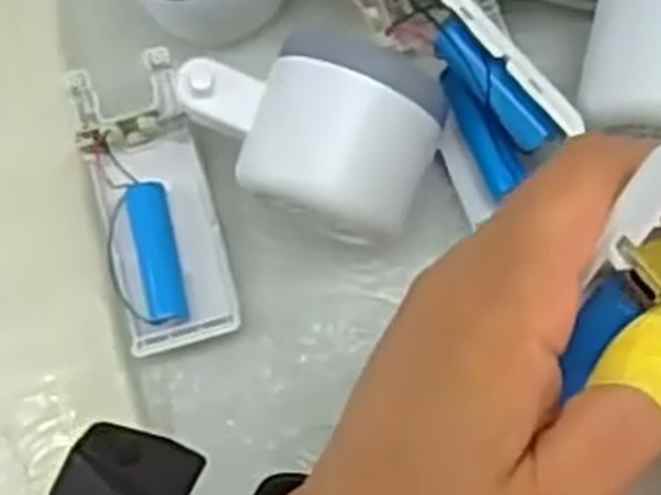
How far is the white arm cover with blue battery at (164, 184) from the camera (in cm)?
38.6
